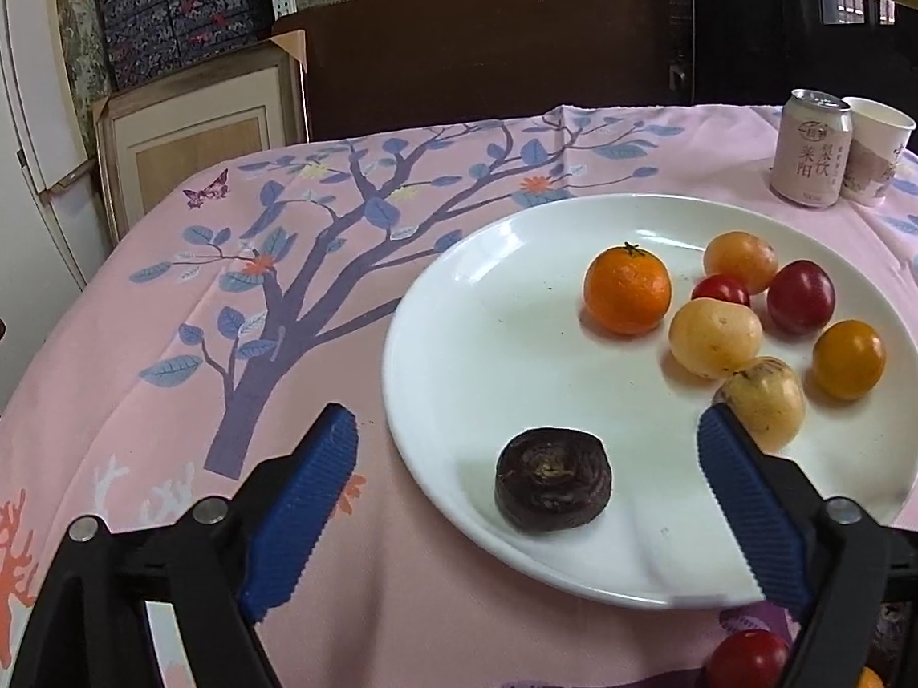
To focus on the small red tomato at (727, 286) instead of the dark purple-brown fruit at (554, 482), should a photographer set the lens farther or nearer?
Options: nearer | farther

farther

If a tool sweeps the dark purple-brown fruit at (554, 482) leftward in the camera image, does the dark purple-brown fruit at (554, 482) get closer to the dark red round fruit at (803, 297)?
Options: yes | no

no

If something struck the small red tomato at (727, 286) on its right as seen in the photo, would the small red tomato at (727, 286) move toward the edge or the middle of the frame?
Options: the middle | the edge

the middle

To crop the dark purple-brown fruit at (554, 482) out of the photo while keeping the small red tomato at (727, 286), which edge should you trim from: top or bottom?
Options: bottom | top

bottom

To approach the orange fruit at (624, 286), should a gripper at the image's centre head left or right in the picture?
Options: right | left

right

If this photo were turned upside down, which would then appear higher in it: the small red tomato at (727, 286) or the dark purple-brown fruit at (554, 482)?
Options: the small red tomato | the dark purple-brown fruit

the dark purple-brown fruit

